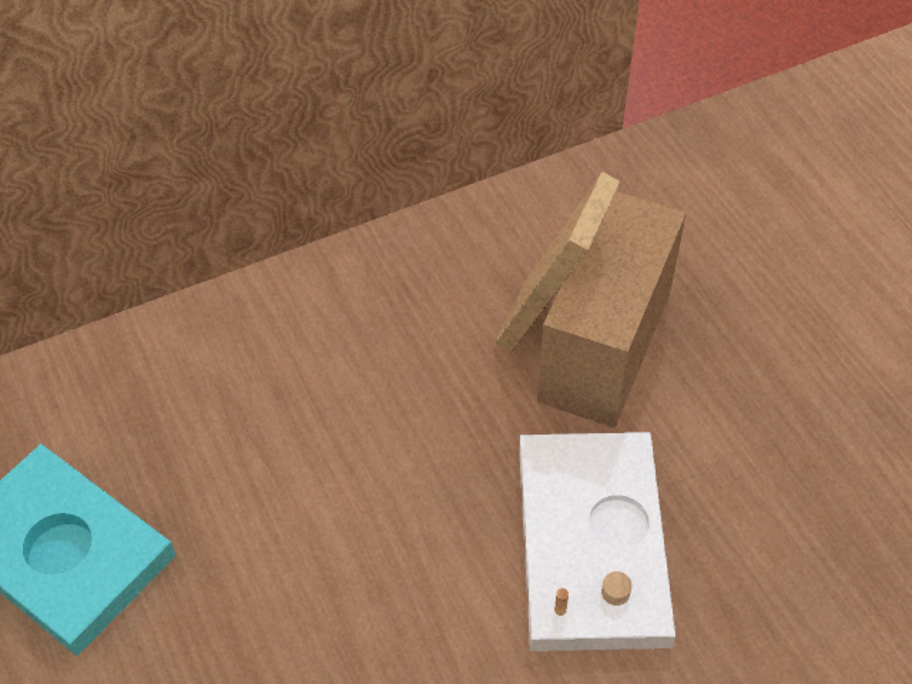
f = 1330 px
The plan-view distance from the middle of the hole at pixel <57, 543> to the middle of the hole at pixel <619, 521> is 24cm.
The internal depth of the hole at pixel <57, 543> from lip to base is 1cm.
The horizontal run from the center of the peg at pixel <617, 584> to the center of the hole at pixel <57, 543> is 23cm.
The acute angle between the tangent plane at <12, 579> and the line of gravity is 90 degrees.
